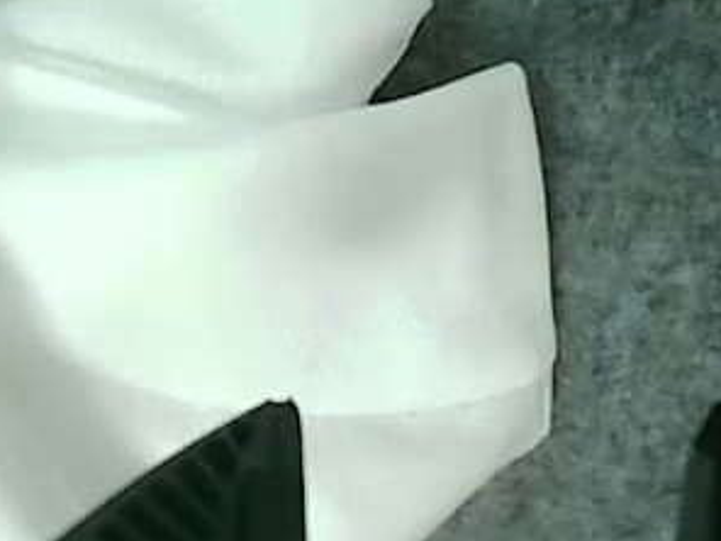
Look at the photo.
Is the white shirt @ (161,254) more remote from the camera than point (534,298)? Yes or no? no
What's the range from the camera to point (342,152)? 14.4 centimeters
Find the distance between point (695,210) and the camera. 16.9 centimeters
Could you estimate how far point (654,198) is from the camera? 16.8 centimeters
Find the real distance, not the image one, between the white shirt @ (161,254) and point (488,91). 5.1 centimeters
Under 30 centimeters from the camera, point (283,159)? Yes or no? yes
